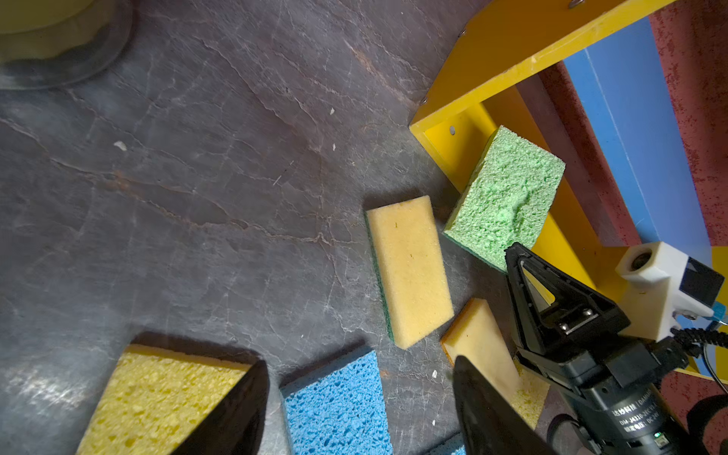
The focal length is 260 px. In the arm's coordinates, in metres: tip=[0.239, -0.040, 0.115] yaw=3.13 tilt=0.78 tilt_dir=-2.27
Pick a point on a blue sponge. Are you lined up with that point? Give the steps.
Blue sponge: pixel (334, 400)
Where the gripper would land if it went straight down: (277, 316)
Gap right in the image ≈ 0.040 m
Gap up in the image ≈ -0.058 m
Image right, in the arm's axes = (cos(yaw), sin(yaw)) = (cos(3.13), sin(3.13)) = (-1.000, 0.012)
Image up, in the arm's axes = (-sin(yaw), cos(yaw)) = (-0.012, -1.000)
Move = gap right × image right + gap up × image up = 0.040 × (-1.000, 0.012) + (-0.058) × (-0.012, -1.000) = (-0.039, 0.058) m
Goal = tip + move = (0.239, -0.040) + (-0.039, 0.058) = (0.200, 0.018) m
Length of the move = √((-0.039)² + 0.058²) = 0.070 m
Lined up (within 0.02 m)? 0.070 ≥ 0.02, so no
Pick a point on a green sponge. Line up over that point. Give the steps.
Green sponge: pixel (504, 204)
Where the gripper would land if it went straight down: (277, 316)
Gap right in the image ≈ 0.178 m
Gap up in the image ≈ 0.084 m
Image right, in the arm's axes = (cos(yaw), sin(yaw)) = (cos(3.13), sin(3.13)) = (-1.000, 0.012)
Image up, in the arm's axes = (-sin(yaw), cos(yaw)) = (-0.012, -1.000)
Move = gap right × image right + gap up × image up = 0.178 × (-1.000, 0.012) + 0.084 × (-0.012, -1.000) = (-0.179, -0.082) m
Goal = tip + move = (0.239, -0.040) + (-0.179, -0.082) = (0.060, -0.122) m
Length of the move = √((-0.179)² + (-0.082)²) = 0.197 m
Lined up to begin with (within 0.02 m)? 0.197 ≥ 0.02, so no
